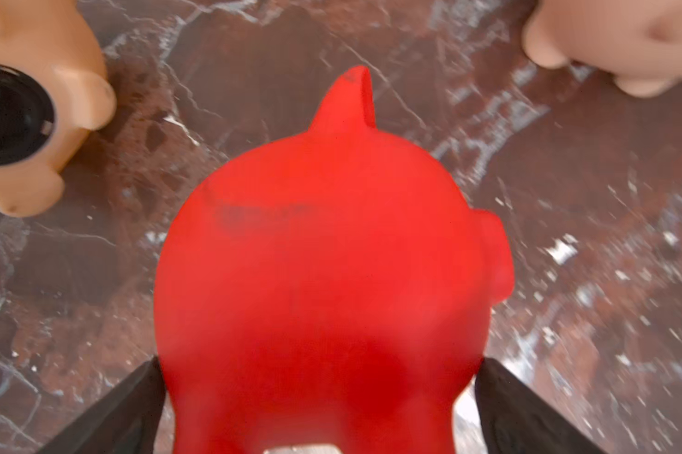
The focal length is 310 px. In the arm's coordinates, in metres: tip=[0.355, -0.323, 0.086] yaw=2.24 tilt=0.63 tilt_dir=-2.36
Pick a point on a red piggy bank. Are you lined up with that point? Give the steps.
Red piggy bank: pixel (321, 285)
Going straight down, the gripper lands at: (316, 376)
Error right in the image: about 0.003 m
Error up in the image: about 0.027 m
Image right, in the arm's axes = (cos(yaw), sin(yaw)) = (cos(2.24), sin(2.24)) = (-0.620, 0.784)
Image up, in the arm's axes = (-sin(yaw), cos(yaw)) = (-0.784, -0.620)
Move = error right * image right + error up * image up = 0.003 * (-0.620, 0.784) + 0.027 * (-0.784, -0.620) = (-0.023, -0.014) m
Goal = tip + move = (0.355, -0.323) + (-0.023, -0.014) = (0.332, -0.337) m
Distance to move = sqrt((-0.023)^2 + (-0.014)^2) = 0.027 m
Lined up (within 0.02 m)? 0.027 >= 0.02, so no
